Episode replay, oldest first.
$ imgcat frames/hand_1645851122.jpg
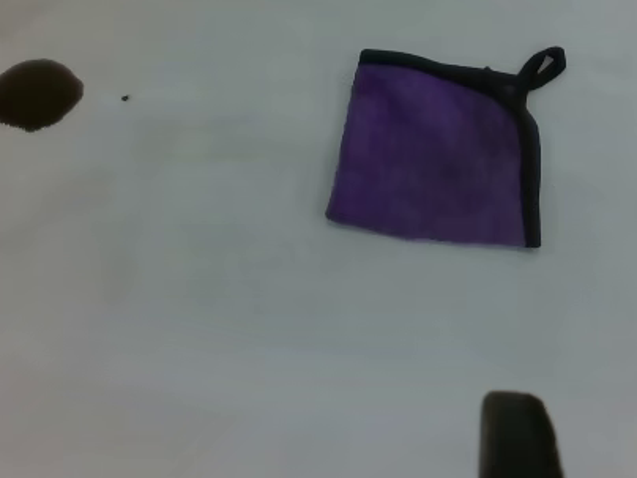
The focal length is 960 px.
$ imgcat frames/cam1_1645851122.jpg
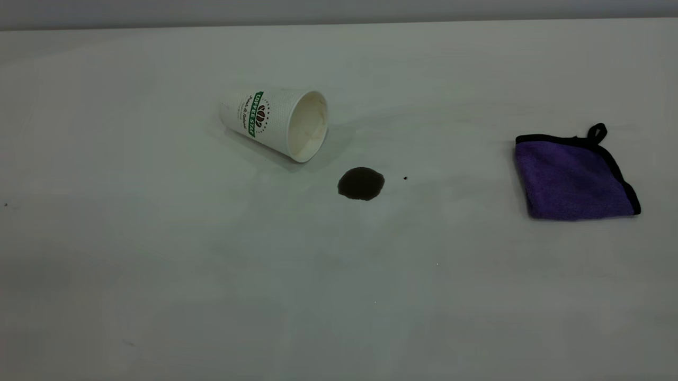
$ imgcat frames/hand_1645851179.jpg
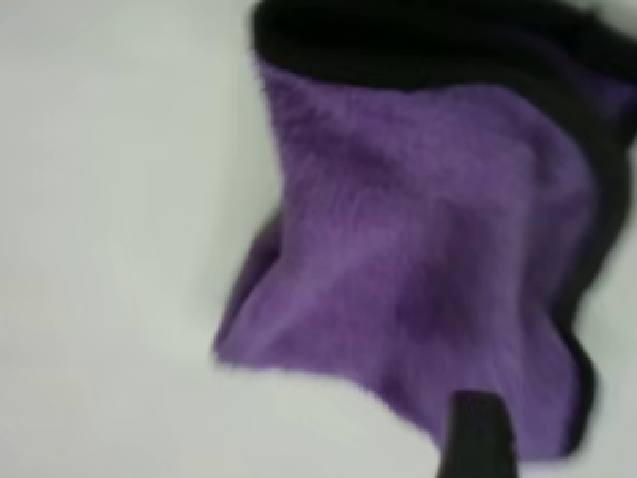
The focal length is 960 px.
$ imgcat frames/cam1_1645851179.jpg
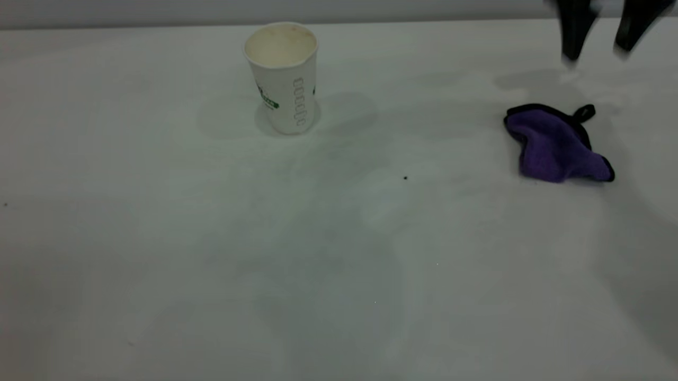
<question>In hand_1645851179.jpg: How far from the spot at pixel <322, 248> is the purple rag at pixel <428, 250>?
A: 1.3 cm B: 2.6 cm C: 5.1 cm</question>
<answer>B</answer>
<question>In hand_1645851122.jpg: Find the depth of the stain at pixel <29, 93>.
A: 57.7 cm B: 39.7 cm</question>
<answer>A</answer>
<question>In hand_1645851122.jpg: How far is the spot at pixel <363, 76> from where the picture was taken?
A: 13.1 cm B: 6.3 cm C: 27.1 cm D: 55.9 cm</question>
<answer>D</answer>
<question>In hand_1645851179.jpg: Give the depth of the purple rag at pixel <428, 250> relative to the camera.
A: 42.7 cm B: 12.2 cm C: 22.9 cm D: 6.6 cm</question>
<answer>C</answer>
